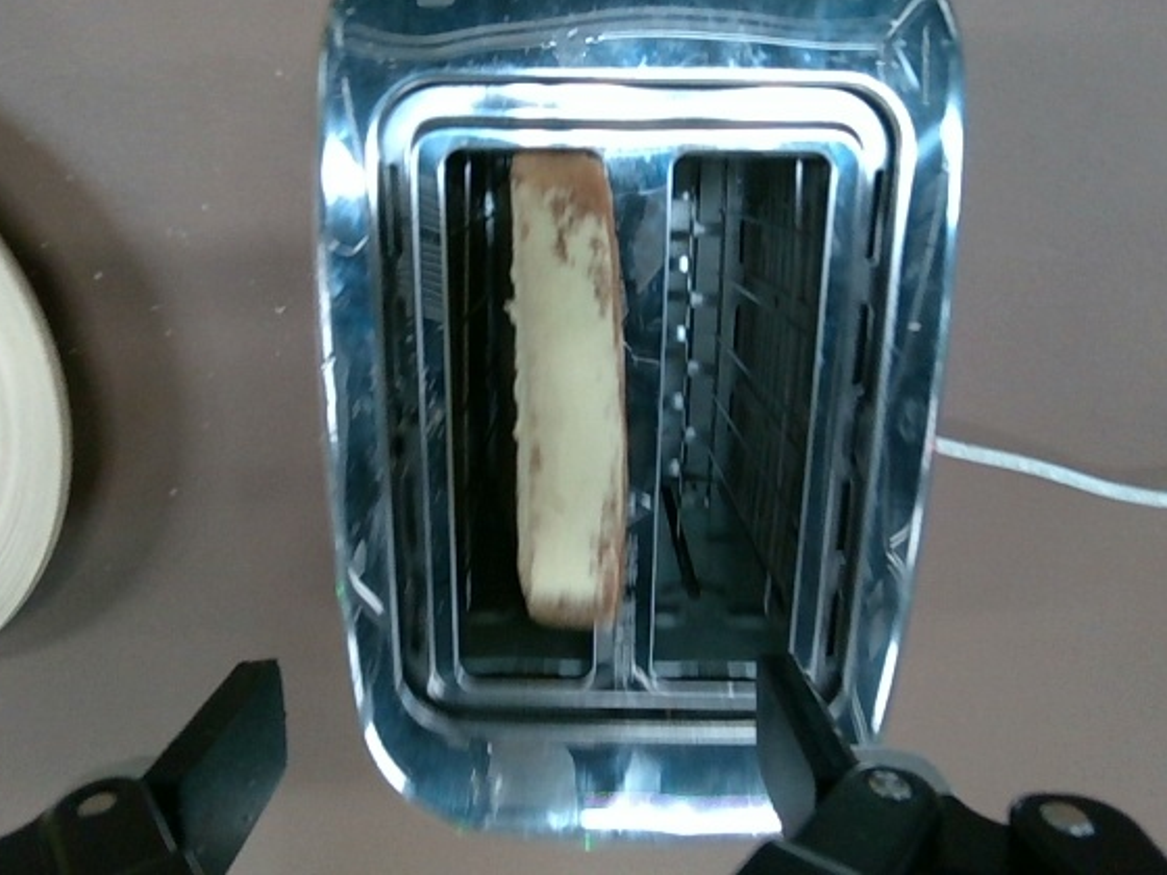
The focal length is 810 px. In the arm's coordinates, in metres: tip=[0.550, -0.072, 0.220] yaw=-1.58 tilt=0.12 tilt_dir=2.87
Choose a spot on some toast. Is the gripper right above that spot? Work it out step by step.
Toast: at (572, 396)
Spot straight below the gripper: (560, 394)
Gap right in the picture ≈ 0.010 m
Gap up in the picture ≈ 0.055 m
Picture right, in the arm's axes = (cos(yaw), sin(yaw)) = (cos(-1.58), sin(-1.58)) = (-0.009, -1.000)
Picture up, in the arm's axes = (-sin(yaw), cos(yaw)) = (1.000, -0.009)
Move = gap right × picture right + gap up × picture up = 0.010 × (-0.009, -1.000) + 0.055 × (1.000, -0.009) = (0.055, -0.010) m
Goal = tip + move = (0.550, -0.072) + (0.055, -0.010) = (0.605, -0.082) m
Distance to move = √(0.055² + (-0.010)²) = 0.056 m
Lined up (within 0.02 m)? 0.056 ≥ 0.02, so no
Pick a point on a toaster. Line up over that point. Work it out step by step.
Toaster: at (632, 1)
Spot straight below the gripper: (560, 394)
Gap right in the picture ≈ 0.024 m
Gap up in the picture ≈ 0.135 m
Picture right, in the arm's axes = (cos(yaw), sin(yaw)) = (cos(-1.58), sin(-1.58)) = (-0.009, -1.000)
Picture up, in the arm's axes = (-sin(yaw), cos(yaw)) = (1.000, -0.009)
Move = gap right × picture right + gap up × picture up = 0.024 × (-0.009, -1.000) + 0.135 × (1.000, -0.009) = (0.135, -0.025) m
Goal = tip + move = (0.550, -0.072) + (0.135, -0.025) = (0.685, -0.097) m
Distance to move = √(0.135² + (-0.025)²) = 0.137 m
Lined up to begin with (within 0.02 m)? 0.137 ≥ 0.02, so no
